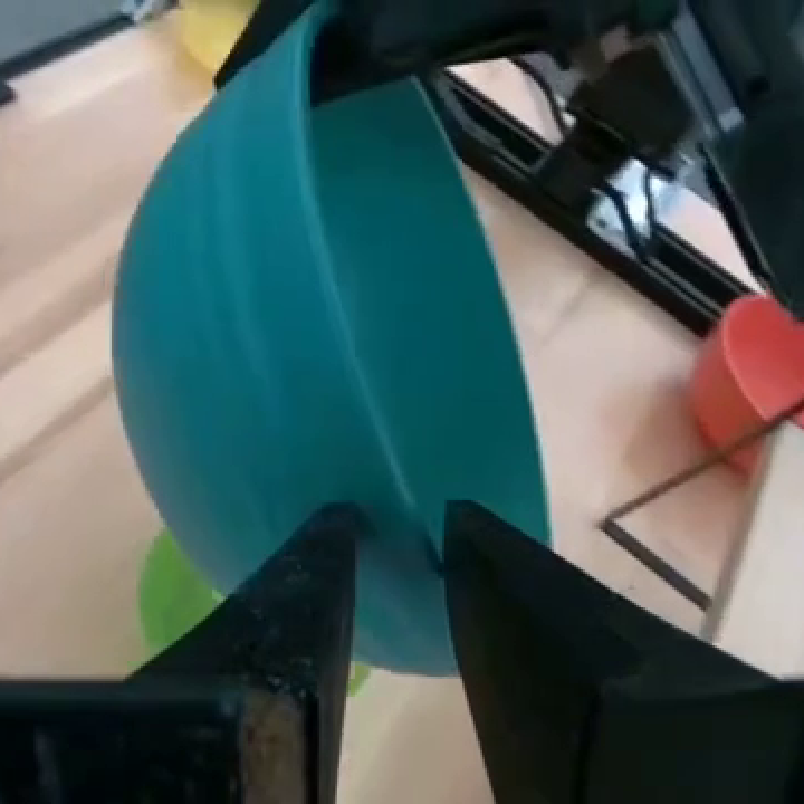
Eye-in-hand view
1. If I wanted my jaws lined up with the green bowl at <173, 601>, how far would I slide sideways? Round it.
Left by 8 centimetres.
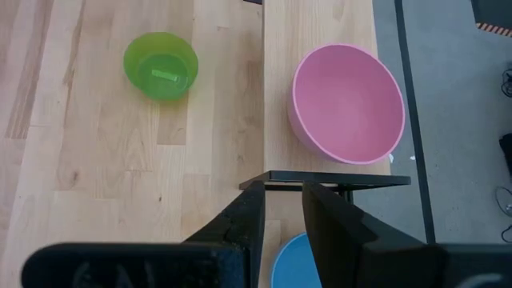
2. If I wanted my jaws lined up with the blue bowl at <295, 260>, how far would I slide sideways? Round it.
Right by 6 centimetres.
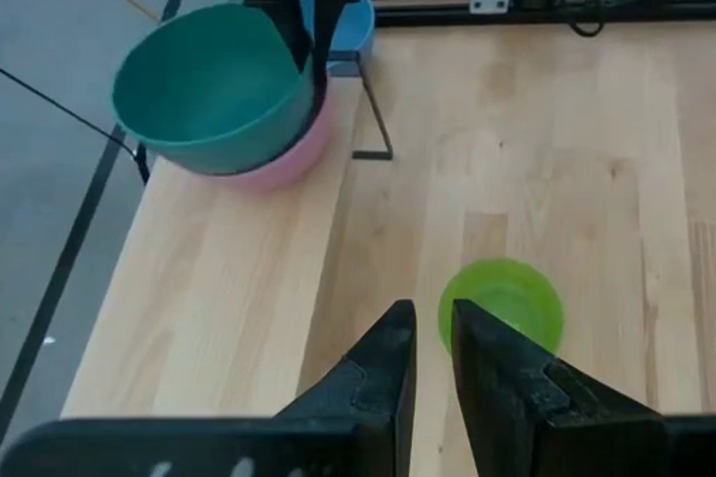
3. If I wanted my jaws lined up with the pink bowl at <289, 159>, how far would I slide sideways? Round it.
Left by 10 centimetres.
